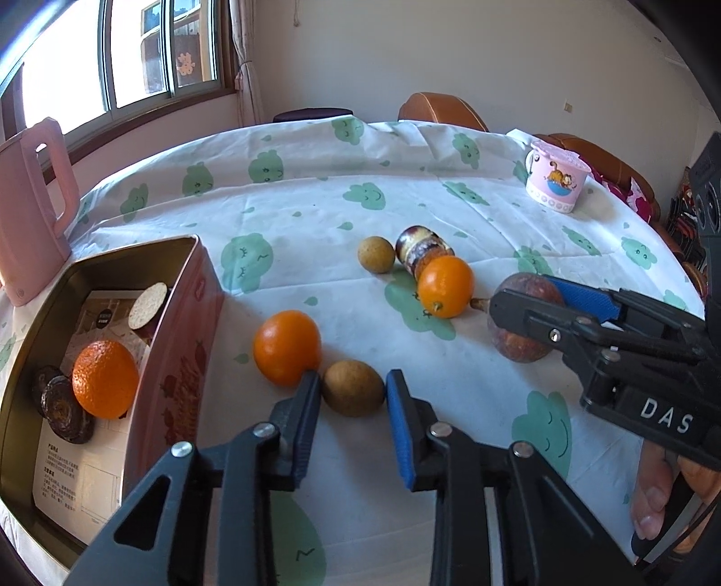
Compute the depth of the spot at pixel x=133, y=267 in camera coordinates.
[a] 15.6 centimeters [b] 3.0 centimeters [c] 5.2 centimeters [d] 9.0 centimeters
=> a
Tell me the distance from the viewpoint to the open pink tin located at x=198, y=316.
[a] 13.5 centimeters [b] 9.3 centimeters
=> a
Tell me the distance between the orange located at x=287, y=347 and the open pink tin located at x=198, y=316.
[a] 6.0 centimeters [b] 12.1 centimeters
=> a
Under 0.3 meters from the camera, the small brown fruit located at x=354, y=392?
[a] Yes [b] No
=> a
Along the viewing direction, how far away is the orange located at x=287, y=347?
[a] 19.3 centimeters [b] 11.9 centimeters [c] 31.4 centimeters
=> b
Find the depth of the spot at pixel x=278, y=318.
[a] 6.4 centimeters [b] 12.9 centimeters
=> b
